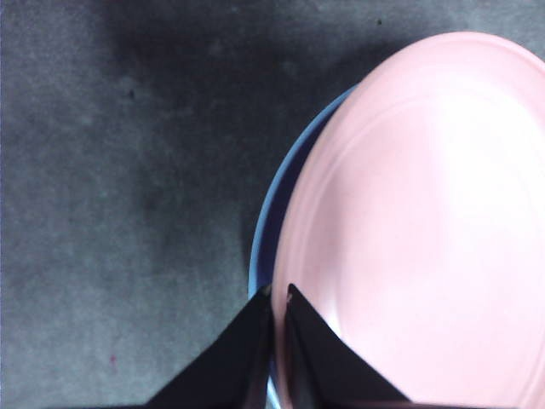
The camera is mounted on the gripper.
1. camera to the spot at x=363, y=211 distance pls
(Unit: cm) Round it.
14
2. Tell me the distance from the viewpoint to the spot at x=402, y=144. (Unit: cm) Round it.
16
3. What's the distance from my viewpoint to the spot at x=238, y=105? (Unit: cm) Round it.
18
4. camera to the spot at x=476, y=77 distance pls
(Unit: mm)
169
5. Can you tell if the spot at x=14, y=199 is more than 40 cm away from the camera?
nope
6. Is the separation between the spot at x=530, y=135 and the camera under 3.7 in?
nope
